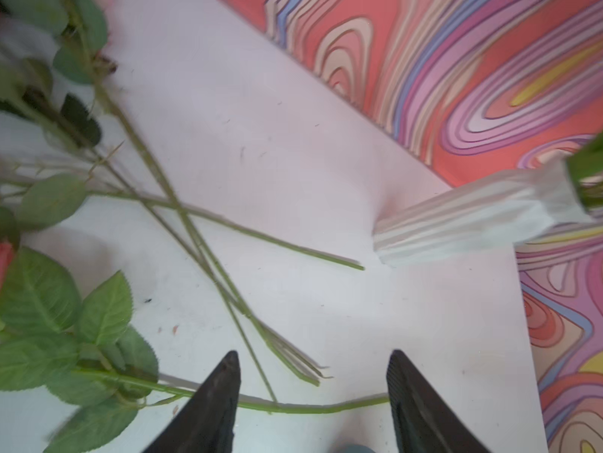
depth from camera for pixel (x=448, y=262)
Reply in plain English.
It's 20.2 inches away.

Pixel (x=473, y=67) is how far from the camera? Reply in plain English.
I'd say 16.3 inches.

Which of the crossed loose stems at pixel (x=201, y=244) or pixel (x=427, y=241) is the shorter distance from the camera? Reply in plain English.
The crossed loose stems at pixel (x=201, y=244) is the nearer one.

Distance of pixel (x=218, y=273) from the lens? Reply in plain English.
Pixel (x=218, y=273) sits about 10.9 inches away.

